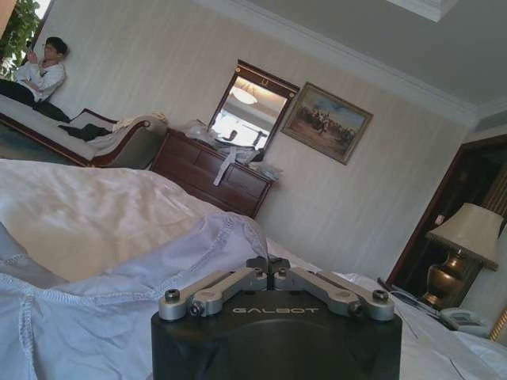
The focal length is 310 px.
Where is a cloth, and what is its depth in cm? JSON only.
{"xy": [46, 78], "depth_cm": 349.4}
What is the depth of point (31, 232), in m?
0.499
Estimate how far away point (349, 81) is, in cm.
337.1
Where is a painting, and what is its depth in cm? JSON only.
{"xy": [325, 122], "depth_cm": 339.4}
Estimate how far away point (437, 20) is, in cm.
233.0
